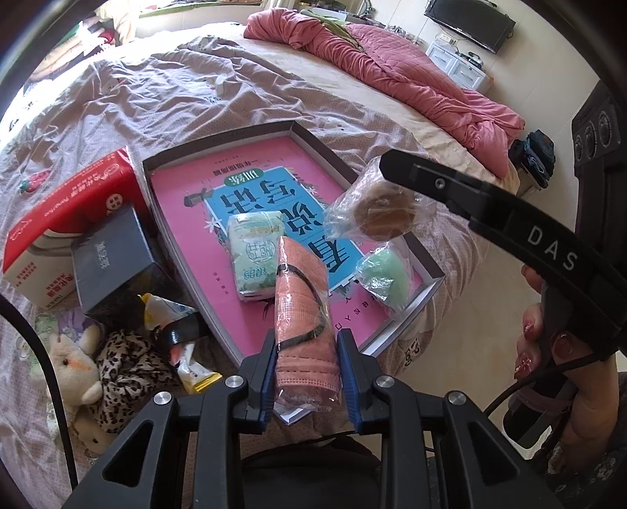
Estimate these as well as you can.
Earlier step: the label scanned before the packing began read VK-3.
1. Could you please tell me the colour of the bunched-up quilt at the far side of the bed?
Pink
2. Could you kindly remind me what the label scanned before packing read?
VK-3
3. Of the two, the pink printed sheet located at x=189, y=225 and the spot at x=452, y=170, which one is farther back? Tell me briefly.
It's the pink printed sheet located at x=189, y=225.
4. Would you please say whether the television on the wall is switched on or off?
It looks switched off
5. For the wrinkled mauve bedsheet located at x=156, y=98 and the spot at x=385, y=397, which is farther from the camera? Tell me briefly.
The wrinkled mauve bedsheet located at x=156, y=98, by depth.
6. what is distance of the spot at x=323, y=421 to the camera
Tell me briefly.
The depth is 19.2 centimetres.
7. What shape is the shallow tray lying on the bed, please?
The tray is rectangular.
